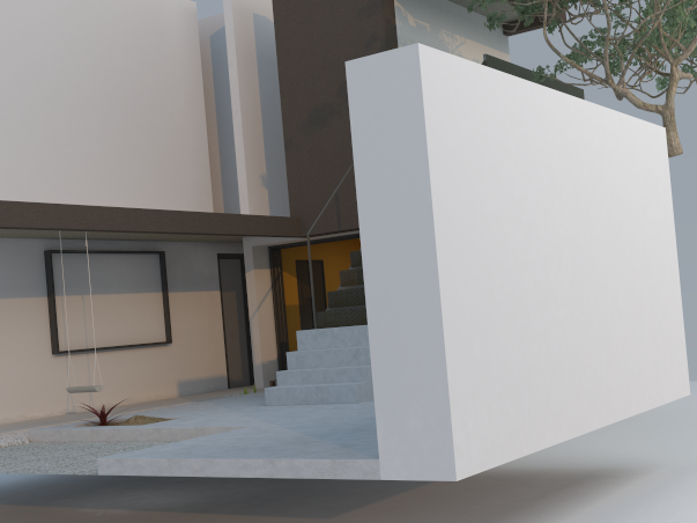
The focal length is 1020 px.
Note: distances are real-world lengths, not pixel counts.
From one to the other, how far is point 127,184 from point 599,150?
8.05 meters

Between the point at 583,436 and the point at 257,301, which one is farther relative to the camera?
the point at 257,301

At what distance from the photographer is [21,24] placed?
42.1 feet

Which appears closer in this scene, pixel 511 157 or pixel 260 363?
pixel 511 157

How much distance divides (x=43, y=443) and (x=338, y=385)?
9.26 feet

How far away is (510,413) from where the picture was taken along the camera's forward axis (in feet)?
19.6

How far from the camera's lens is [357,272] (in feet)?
37.7

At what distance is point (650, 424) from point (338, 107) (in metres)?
5.62

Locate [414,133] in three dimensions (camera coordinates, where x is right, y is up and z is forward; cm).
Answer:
(36, 69, 554)

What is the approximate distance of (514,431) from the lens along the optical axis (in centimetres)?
600

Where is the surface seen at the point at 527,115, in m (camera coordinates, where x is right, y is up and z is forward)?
(1.16, 0.94, 6.59)

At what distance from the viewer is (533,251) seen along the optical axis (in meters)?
6.46

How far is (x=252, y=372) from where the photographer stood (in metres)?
15.7

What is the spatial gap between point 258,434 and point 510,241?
2.61 metres

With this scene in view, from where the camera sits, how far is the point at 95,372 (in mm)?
13181

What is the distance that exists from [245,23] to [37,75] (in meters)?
3.40

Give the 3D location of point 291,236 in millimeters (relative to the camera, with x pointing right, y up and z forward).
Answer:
(-753, 330, 13702)

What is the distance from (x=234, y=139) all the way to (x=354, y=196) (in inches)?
135

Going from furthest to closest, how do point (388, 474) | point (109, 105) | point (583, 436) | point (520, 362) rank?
point (109, 105) > point (583, 436) > point (520, 362) > point (388, 474)

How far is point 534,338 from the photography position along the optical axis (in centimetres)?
635

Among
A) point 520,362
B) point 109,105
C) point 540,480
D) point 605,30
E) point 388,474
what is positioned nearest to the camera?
point 388,474

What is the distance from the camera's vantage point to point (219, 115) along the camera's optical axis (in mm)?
16136

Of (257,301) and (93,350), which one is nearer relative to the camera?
(93,350)
